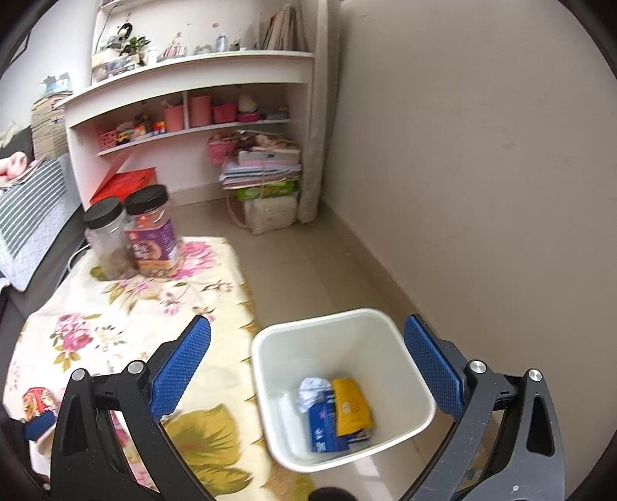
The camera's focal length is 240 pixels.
> Work out whether point [408, 414] or the yellow wrapper at [351, 408] is the more distant one.
The yellow wrapper at [351, 408] lies farther out.
> Which one is more distant from the lens: point [305, 212] or point [258, 420]?
Farther: point [305, 212]
> Which of the two, point [441, 416] or point [182, 320], is further from the camera?
Point [441, 416] sits farther back.
> How far off is point [138, 199] from whoever took this picture?
Close to 33.5 centimetres.
